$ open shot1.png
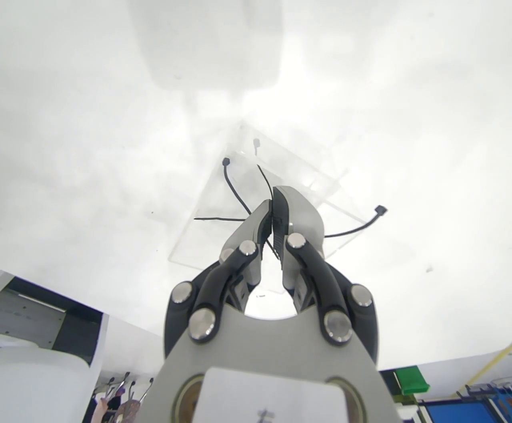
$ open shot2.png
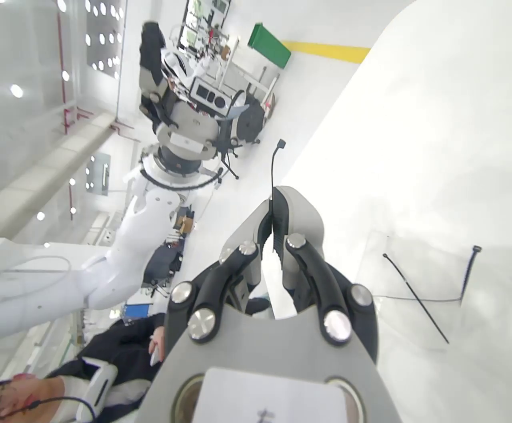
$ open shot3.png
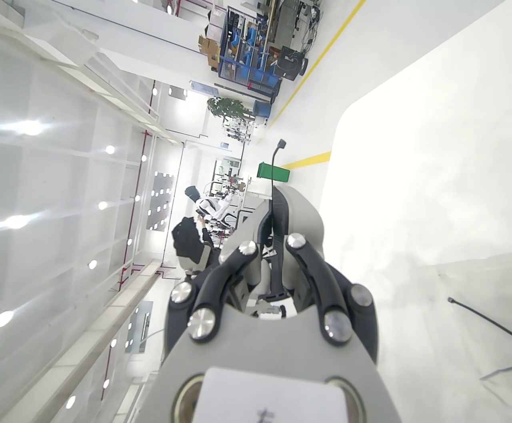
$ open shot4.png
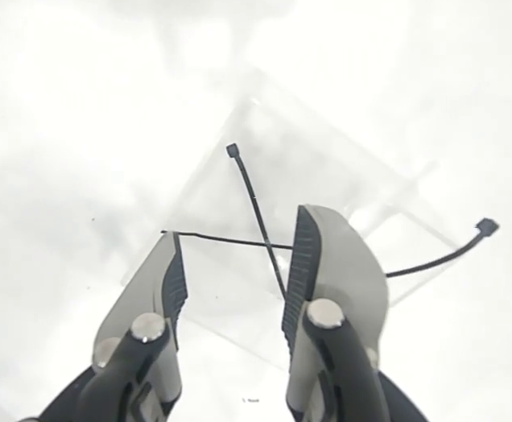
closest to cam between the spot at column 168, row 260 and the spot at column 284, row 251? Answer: The spot at column 168, row 260.
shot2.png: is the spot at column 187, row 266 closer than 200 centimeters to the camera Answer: No.
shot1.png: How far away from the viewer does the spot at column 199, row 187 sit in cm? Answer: 13.7 centimeters.
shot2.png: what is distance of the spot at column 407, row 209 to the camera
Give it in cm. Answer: 23.0 centimeters.
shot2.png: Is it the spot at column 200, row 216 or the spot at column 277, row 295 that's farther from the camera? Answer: The spot at column 200, row 216.
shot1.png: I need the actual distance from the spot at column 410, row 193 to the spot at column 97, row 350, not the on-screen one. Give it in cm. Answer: 60.5 centimeters.
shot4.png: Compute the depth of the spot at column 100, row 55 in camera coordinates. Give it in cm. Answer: 14.1 centimeters.
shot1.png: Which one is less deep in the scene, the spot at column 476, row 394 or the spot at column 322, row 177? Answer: The spot at column 322, row 177.
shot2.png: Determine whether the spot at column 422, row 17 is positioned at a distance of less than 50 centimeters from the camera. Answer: Yes.
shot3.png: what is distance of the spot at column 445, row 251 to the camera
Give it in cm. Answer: 19.3 centimeters.
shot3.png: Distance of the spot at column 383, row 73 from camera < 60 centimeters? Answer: No.
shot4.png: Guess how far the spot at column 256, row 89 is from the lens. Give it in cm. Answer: 14.5 centimeters.
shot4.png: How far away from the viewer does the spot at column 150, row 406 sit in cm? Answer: 7.5 centimeters.
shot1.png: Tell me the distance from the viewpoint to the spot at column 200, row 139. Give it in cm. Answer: 11.7 centimeters.
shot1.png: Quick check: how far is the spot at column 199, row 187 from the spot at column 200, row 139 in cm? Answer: 3.8 centimeters.
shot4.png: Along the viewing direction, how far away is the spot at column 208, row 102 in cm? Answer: 14.9 centimeters.
